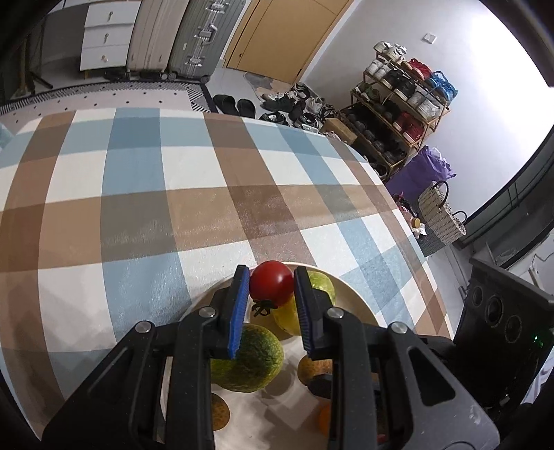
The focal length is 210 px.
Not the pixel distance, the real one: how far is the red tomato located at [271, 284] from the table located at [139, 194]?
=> 14.4cm
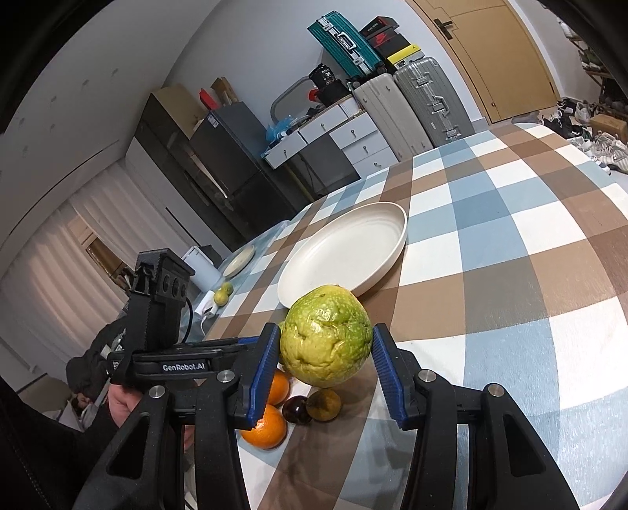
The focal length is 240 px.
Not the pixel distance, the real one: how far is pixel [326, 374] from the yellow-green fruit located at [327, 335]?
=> 1.9cm
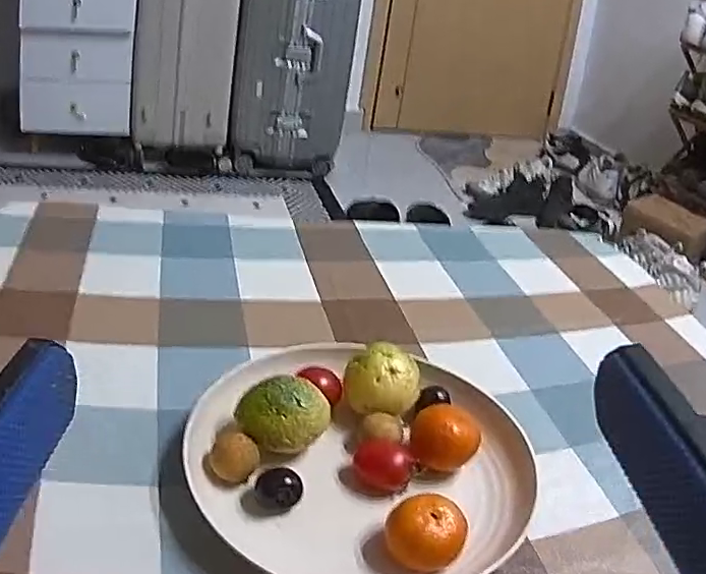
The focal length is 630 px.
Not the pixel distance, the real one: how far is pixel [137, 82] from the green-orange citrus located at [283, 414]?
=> 159.0cm
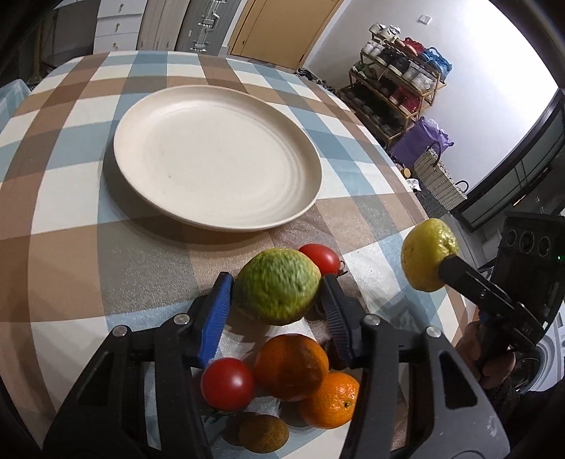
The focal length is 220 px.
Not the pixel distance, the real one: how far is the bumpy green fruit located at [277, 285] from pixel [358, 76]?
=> 187.8cm
